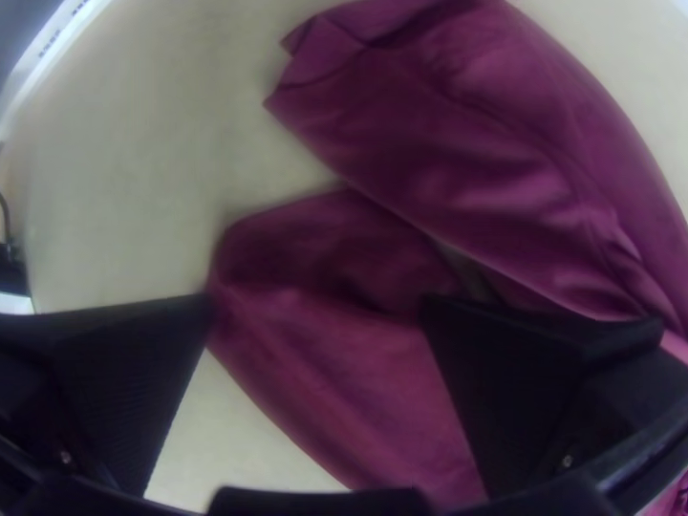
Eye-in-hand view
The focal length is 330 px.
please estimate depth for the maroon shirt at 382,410 129 millimetres
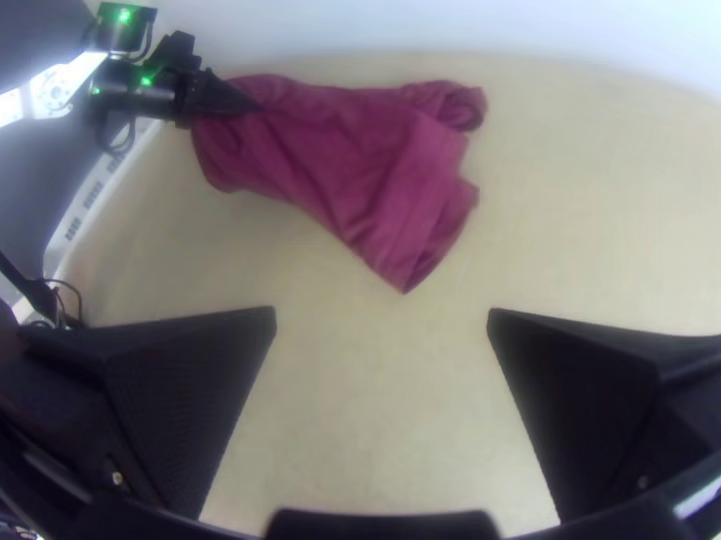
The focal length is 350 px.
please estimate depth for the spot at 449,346 266 millimetres
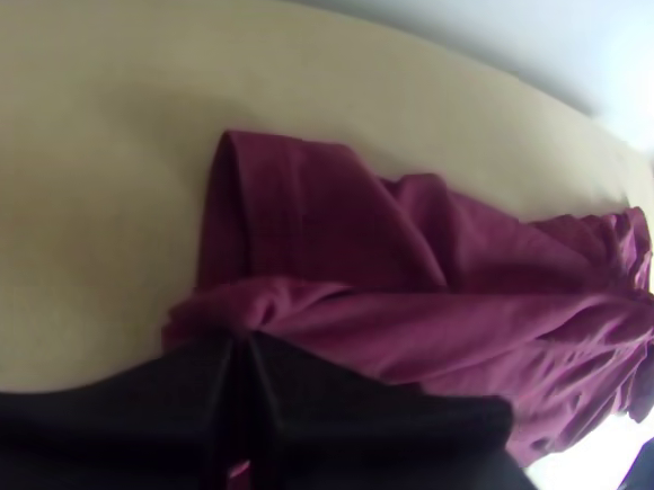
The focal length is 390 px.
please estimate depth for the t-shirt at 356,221 175 millimetres
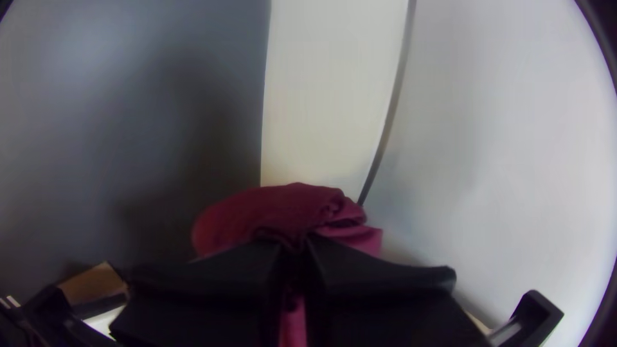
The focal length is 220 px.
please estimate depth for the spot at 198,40 616 millimetres
